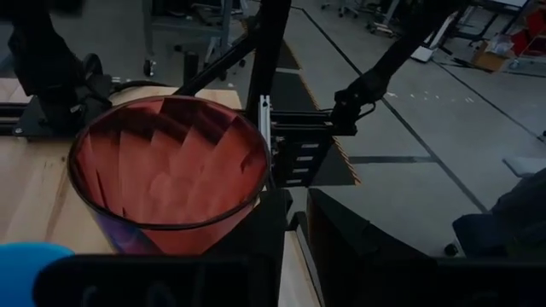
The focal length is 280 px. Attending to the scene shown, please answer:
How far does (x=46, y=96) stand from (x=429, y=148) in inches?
100.99

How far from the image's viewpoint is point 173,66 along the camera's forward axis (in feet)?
7.901

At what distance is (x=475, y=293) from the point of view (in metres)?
0.036

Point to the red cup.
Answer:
(166, 170)

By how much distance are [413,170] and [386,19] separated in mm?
3577

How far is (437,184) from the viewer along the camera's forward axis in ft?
6.695

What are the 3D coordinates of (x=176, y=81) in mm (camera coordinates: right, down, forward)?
(-804, -610, 2242)

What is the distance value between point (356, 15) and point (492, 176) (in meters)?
4.011

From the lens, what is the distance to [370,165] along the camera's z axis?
6.609 ft

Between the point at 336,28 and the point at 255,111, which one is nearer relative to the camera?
the point at 255,111

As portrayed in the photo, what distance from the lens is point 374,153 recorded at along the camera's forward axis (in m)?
2.137

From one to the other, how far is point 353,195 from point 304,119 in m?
1.178

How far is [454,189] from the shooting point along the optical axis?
80.24 inches

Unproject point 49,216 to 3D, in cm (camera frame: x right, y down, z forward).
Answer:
(-33.1, 8.8, 40.0)

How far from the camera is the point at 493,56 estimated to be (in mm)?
4303

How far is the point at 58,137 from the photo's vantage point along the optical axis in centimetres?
50.1

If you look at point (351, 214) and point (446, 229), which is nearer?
point (351, 214)
